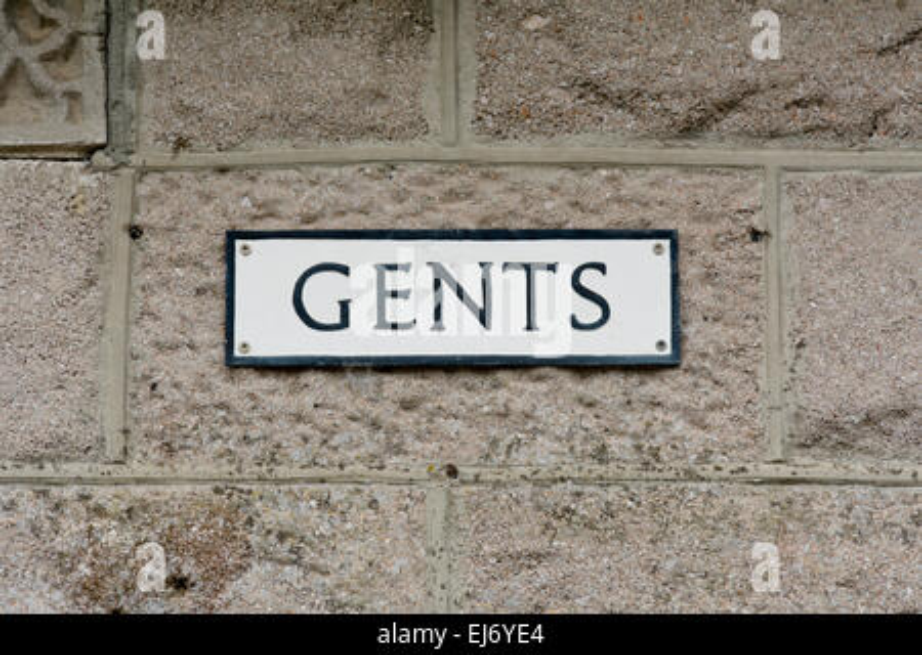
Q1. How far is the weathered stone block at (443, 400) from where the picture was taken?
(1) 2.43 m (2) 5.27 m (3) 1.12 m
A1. (3)

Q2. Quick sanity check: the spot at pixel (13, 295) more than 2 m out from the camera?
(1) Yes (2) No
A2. (2)

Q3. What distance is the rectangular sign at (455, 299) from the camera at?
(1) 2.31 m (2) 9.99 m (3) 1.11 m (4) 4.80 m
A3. (3)

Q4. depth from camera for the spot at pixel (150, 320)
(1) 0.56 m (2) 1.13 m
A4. (2)

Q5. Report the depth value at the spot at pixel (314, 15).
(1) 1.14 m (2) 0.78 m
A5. (1)

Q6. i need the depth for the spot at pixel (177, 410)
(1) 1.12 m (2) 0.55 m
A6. (1)

